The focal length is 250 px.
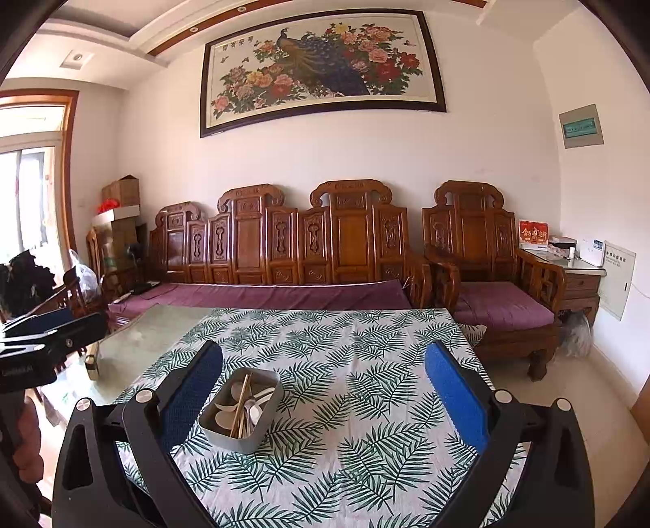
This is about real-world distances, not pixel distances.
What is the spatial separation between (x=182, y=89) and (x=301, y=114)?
3.999 ft

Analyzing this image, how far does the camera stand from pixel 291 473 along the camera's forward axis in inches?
13.02

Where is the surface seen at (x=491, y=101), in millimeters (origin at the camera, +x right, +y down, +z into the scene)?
(1206, -1241, 1166)

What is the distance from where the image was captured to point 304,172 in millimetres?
1572

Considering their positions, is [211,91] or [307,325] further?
[211,91]

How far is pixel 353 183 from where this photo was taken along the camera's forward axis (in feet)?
4.943

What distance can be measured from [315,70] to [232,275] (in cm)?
159.2

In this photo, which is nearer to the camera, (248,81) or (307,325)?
(307,325)

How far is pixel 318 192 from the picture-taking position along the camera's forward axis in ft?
5.102

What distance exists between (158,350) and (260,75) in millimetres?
1861

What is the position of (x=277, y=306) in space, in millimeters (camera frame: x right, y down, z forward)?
(-242, 166, 1282)

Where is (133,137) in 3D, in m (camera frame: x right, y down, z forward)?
(-1.908, -1.369, 1.670)

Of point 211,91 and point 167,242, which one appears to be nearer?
point 211,91

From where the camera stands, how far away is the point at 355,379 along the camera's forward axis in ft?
1.895

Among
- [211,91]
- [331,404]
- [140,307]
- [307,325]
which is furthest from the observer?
[211,91]

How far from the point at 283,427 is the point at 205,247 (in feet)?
5.330

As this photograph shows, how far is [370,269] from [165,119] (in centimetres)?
218.3

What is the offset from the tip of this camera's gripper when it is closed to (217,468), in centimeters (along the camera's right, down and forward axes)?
(-19.7, 32.0, 19.5)

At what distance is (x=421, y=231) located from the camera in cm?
153.3

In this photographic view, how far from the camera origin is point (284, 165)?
1580 millimetres

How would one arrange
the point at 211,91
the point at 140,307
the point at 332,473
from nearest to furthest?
the point at 332,473 → the point at 140,307 → the point at 211,91

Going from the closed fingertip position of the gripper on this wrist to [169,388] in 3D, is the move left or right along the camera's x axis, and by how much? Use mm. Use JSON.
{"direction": "left", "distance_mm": 59}

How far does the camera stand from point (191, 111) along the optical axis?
1.537 m

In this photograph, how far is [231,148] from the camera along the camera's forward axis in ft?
5.228

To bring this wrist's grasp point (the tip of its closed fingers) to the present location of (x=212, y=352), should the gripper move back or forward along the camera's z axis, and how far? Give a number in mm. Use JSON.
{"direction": "back", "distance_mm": 25}

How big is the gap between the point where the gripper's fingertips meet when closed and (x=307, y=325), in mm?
750

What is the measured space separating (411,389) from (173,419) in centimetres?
56.5
